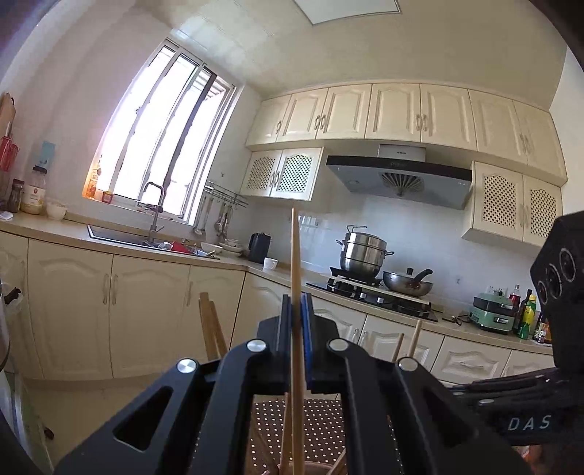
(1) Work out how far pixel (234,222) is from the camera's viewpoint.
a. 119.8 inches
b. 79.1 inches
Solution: b.
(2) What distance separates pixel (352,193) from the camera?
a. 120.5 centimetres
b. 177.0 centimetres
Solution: b.
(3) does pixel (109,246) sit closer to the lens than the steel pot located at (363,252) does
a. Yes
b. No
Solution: a.
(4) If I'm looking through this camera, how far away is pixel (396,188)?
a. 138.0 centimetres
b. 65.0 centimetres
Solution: a.
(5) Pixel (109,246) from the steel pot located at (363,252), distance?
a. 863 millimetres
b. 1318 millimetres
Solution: b.
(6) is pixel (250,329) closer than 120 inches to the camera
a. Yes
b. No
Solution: a.
